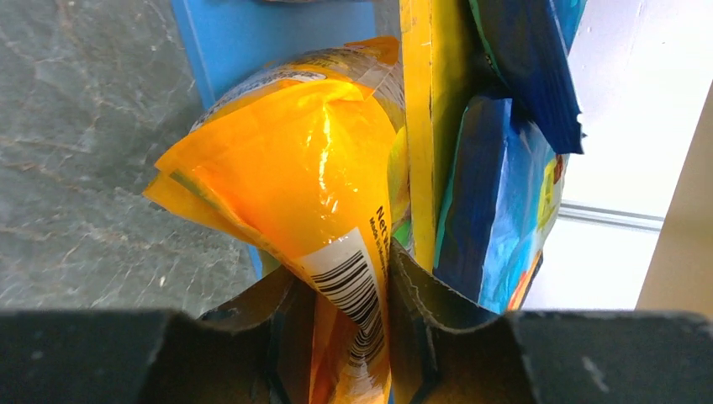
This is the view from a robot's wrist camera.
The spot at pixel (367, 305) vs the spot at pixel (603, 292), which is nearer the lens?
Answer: the spot at pixel (367, 305)
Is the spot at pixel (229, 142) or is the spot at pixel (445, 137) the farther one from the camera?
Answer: the spot at pixel (445, 137)
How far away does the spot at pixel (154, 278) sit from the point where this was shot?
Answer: 20.5 cm
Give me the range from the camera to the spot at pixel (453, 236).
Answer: 15.2 cm
